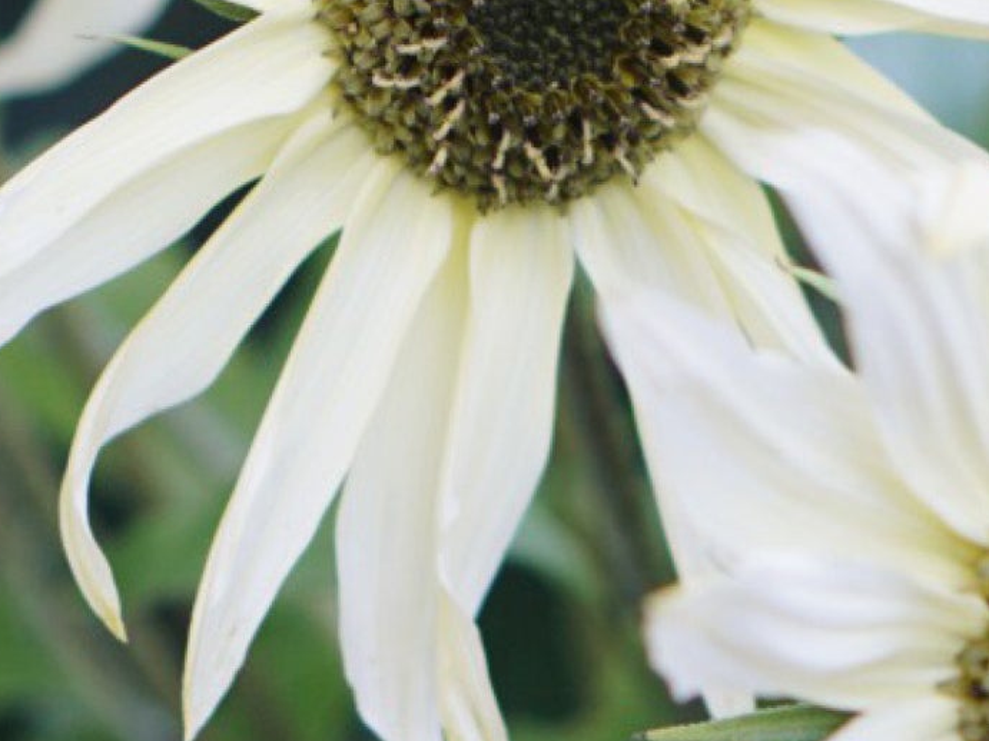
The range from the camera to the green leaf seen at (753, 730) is 23.2 centimetres.
